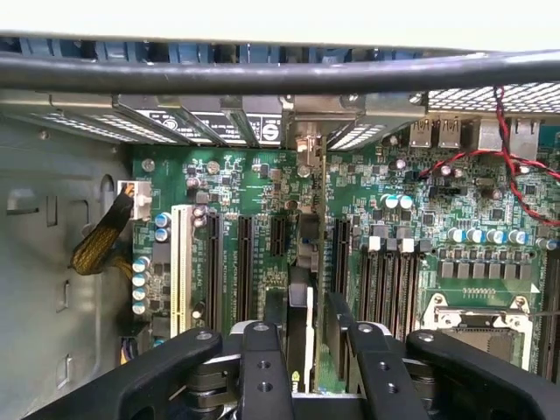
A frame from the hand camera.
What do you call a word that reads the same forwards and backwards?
A palindrome
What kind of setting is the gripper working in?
It is working inside an open metal computer case.
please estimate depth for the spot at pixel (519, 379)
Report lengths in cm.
about 7.9 cm
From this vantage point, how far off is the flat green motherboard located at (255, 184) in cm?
about 22.4 cm
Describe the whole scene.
A black two-fingered gripper reaches in from the bottom over a green circuit board fitted with slots and small components. A thick black cable crosses the top, a dark bundle of wires is plugged in at the left, and thin red and black wires loop at the right.
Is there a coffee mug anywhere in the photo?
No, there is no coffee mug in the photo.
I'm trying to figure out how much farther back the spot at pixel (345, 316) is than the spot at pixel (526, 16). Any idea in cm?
about 5.8 cm
